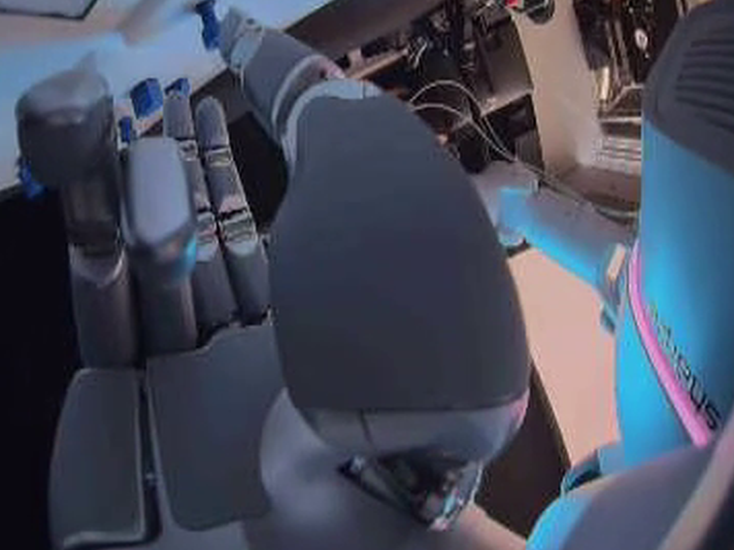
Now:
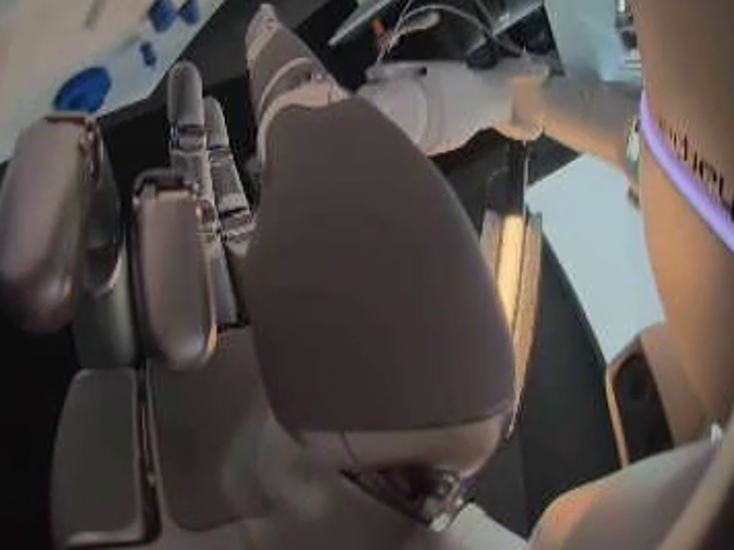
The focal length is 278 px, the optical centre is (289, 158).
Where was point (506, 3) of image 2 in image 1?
[494, 86]
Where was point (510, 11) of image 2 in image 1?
[498, 95]
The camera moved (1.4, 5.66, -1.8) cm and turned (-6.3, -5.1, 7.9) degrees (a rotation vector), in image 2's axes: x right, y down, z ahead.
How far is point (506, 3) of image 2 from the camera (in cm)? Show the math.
In image 1: (494, 86)
Lens distortion: too large to triangulate
Depth: about 103.6 cm
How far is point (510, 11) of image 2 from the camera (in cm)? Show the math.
In image 1: (498, 95)
Lens distortion: too large to triangulate
Depth: about 105.4 cm
